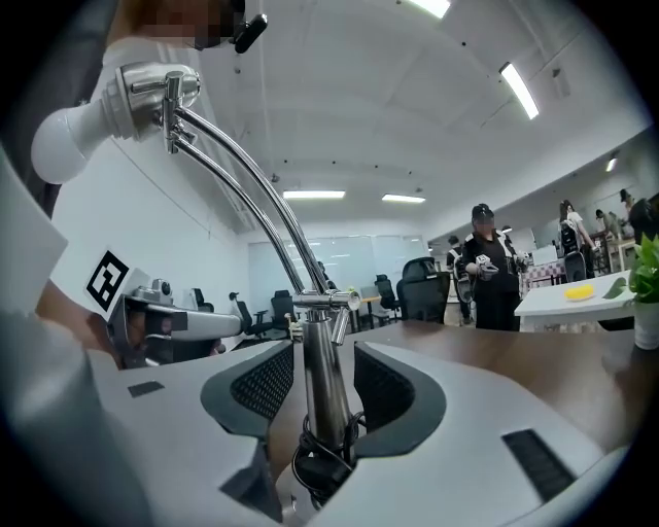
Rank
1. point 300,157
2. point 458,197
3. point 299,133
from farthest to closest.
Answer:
point 458,197 → point 300,157 → point 299,133

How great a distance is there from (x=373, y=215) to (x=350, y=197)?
0.809 m

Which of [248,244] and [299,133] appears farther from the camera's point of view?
[248,244]

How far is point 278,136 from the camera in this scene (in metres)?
2.154

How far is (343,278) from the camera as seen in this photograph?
360.1 centimetres

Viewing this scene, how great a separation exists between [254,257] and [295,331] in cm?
194.8

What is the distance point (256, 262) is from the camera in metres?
3.358

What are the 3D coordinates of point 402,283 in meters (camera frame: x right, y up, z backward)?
(0.510, -0.139, -1.017)

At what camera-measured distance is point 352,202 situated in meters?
4.068

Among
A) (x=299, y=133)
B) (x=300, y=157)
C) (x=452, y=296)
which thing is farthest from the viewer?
(x=452, y=296)

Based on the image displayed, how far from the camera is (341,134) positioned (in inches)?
90.56

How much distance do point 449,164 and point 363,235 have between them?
114.82 inches

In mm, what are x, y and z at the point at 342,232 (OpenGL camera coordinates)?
(345, 792, -3849)

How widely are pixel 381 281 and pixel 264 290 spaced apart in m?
2.640

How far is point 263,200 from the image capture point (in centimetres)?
343.9

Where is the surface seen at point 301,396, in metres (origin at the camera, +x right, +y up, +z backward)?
(-0.066, -0.323, -0.306)

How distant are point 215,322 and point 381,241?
4.219 meters

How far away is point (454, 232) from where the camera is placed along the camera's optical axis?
3.598 metres

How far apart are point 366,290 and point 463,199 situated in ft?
11.397

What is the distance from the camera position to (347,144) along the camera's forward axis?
2.535m

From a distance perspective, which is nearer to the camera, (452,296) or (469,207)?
(469,207)

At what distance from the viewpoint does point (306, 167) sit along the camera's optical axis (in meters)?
2.962
